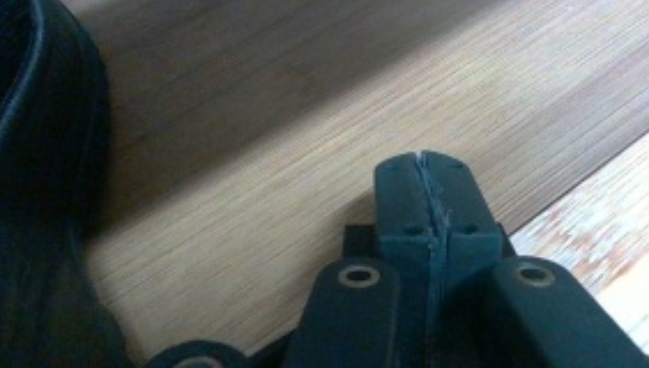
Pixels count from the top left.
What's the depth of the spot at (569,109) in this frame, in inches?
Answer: 4.7 in.
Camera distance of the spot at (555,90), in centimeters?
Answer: 12.4 cm.
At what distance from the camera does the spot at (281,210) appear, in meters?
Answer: 0.123 m.
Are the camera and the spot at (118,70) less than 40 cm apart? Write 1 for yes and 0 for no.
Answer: 1
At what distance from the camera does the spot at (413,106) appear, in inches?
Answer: 5.2 in.
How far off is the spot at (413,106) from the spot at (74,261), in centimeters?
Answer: 8.8 cm.
